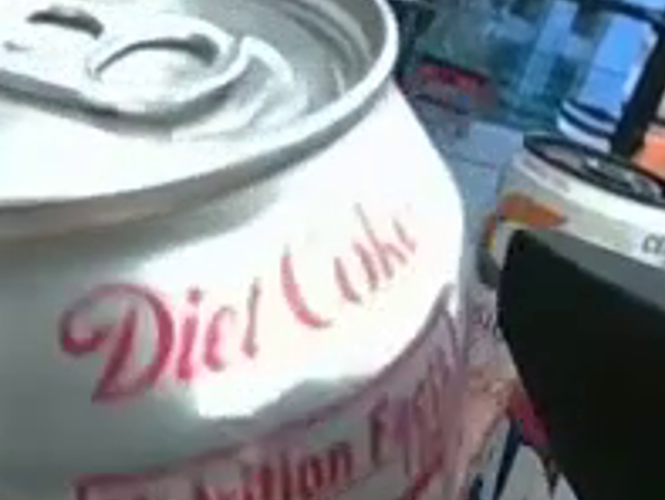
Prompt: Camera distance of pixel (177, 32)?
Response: Roughly 8.5 cm from the viewpoint.

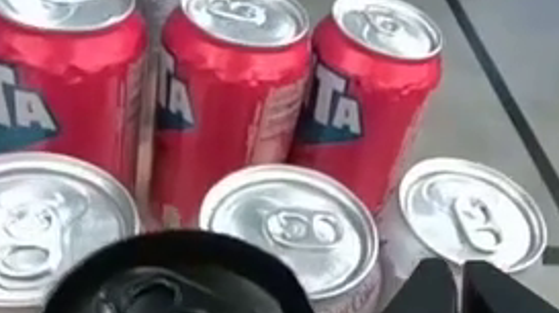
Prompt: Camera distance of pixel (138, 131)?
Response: Roughly 31.0 cm from the viewpoint.

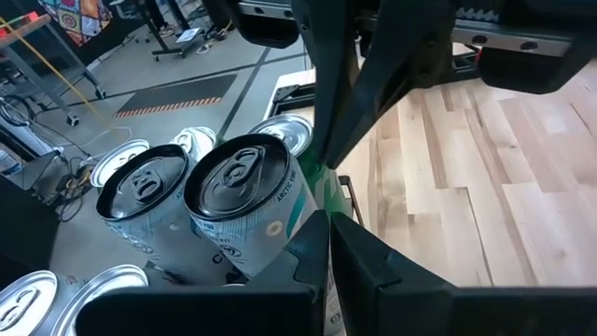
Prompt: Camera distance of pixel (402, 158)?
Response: Roughly 52.3 cm from the viewpoint.

